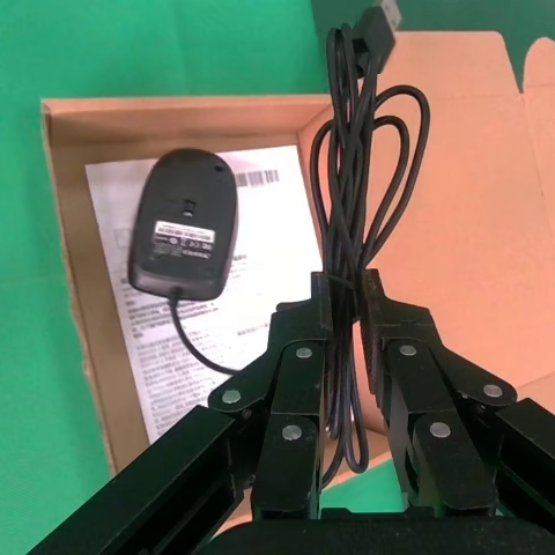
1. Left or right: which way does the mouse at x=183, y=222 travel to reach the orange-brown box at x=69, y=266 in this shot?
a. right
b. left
b
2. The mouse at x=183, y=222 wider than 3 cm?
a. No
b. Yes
b
